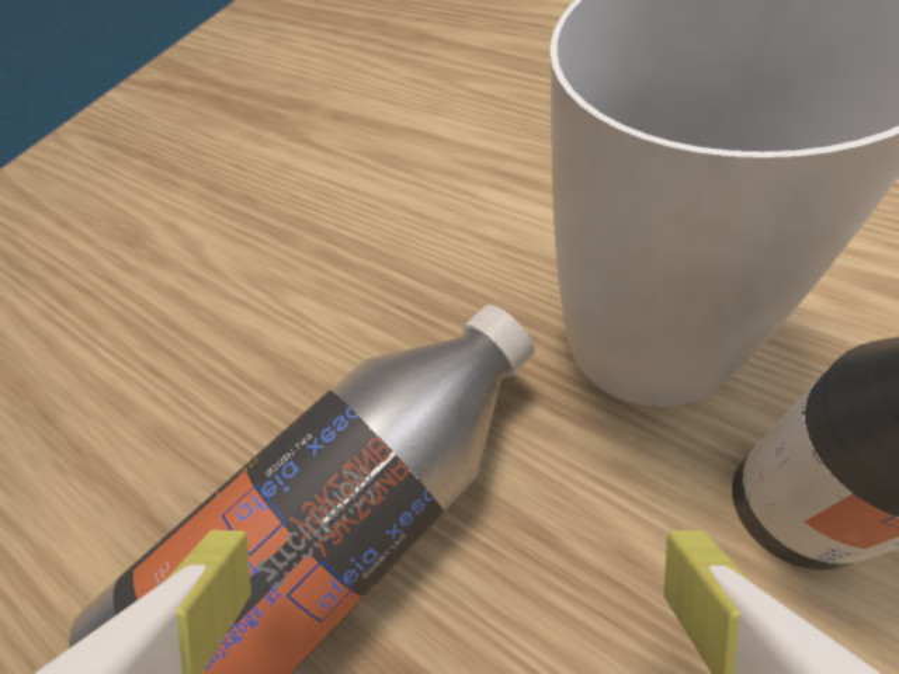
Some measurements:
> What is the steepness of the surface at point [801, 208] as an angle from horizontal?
90 degrees.
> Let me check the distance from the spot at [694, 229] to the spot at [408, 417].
105 mm.
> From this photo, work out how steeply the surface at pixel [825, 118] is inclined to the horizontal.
88 degrees.
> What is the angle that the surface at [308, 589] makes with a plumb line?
39 degrees.
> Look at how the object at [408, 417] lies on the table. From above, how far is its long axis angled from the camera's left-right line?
45 degrees.
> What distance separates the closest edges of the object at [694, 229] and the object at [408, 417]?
18 mm.
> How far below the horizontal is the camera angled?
56 degrees.
